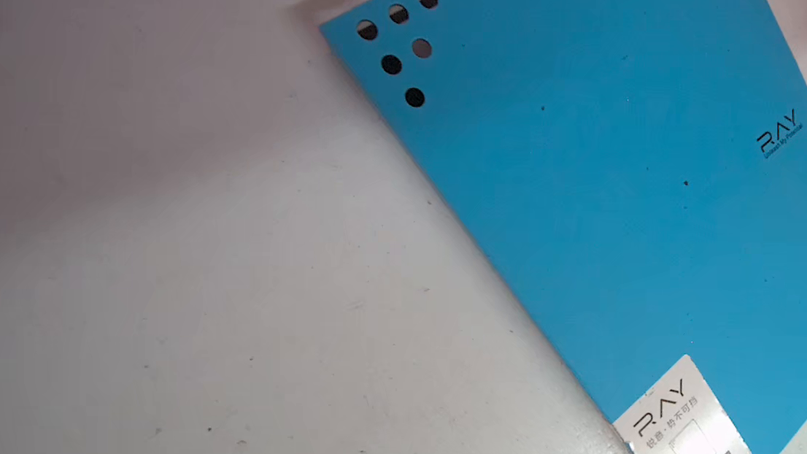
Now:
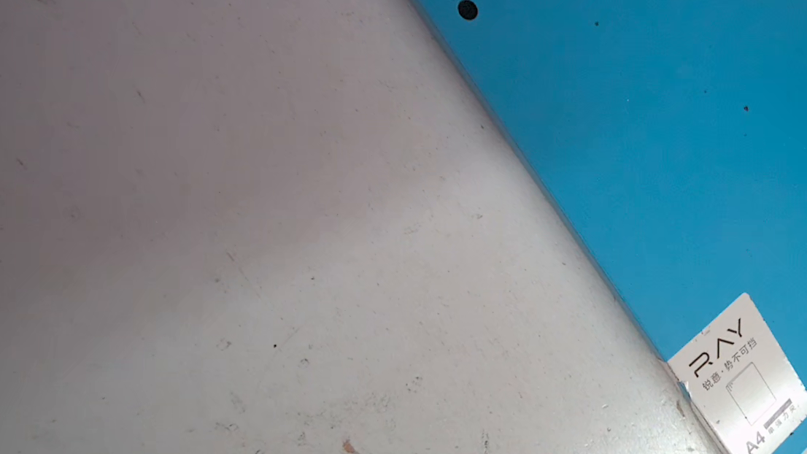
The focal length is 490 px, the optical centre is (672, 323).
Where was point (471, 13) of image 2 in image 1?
[418, 100]
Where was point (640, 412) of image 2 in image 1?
out of view
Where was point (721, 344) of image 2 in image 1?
[663, 404]
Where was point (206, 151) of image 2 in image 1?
[135, 235]
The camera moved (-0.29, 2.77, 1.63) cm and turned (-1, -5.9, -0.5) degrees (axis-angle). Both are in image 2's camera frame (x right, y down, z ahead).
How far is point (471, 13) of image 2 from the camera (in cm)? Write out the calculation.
In image 1: (418, 100)
Lens distortion: small, but non-square pixels can throw off triangulation
Depth ≈ 21.8 cm
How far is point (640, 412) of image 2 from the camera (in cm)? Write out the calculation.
In image 1: out of view, so can't triangulate
Depth ≈ 27.4 cm
